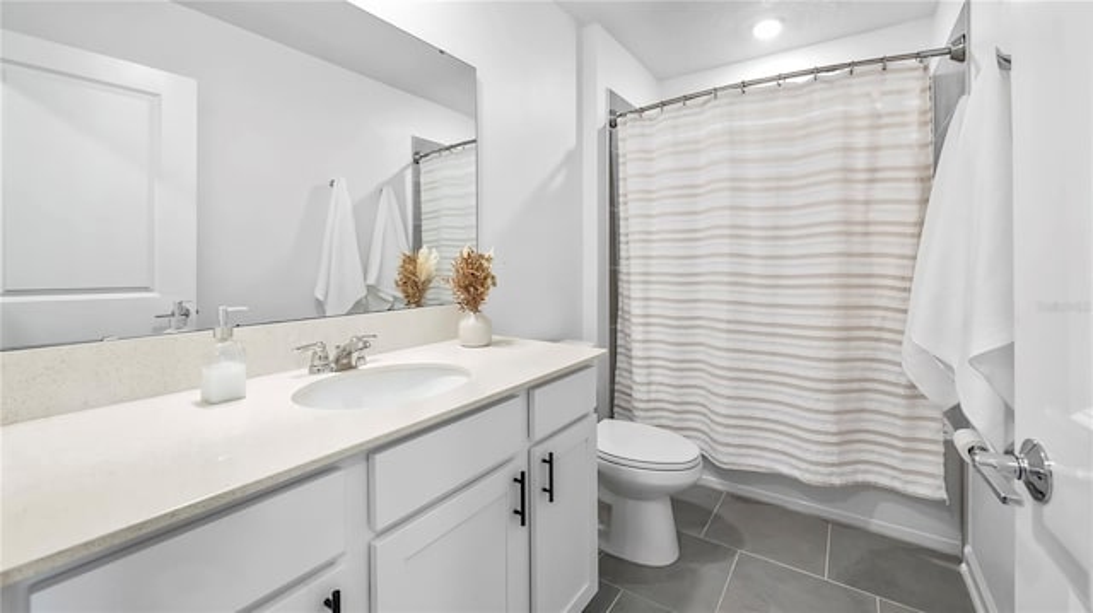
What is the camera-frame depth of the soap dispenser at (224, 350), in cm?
96.0
